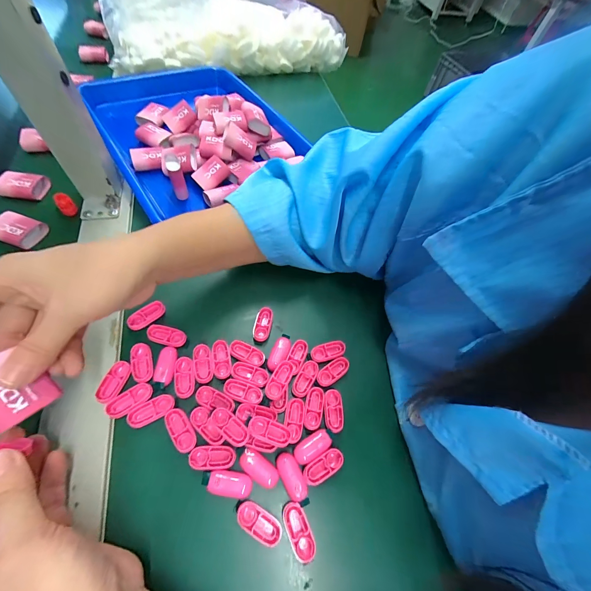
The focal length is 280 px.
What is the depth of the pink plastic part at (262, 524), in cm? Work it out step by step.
Edge pixels: (237, 506), (280, 540)
Actual size ≈ 3.8 cm
Size in pixels = √((280 - 237)² + (540 - 506)²) = 55 px
Distance = focal length · actual size / size in pixels = 280 · 3.8 / 55 = 19.3 cm
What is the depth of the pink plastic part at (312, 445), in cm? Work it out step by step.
Edge pixels: (295, 459), (329, 435)
Actual size ≈ 3.4 cm
Size in pixels = √((329 - 295)² + (459 - 435)²) = 42 px
Distance = focal length · actual size / size in pixels = 280 · 3.4 / 42 = 22.7 cm
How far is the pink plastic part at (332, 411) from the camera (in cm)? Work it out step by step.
Edge pixels: (332, 389), (335, 433)
Actual size ≈ 3.9 cm
Size in pixels = √((335 - 332)² + (433 - 389)²) = 44 px
Distance = focal length · actual size / size in pixels = 280 · 3.9 / 44 = 24.8 cm
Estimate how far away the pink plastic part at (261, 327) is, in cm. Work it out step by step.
Edge pixels: (267, 307), (258, 342)
Actual size ≈ 3.6 cm
Size in pixels = √((267 - 258)² + (342 - 307)²) = 36 px
Distance = focal length · actual size / size in pixels = 280 · 3.6 / 36 = 28.0 cm
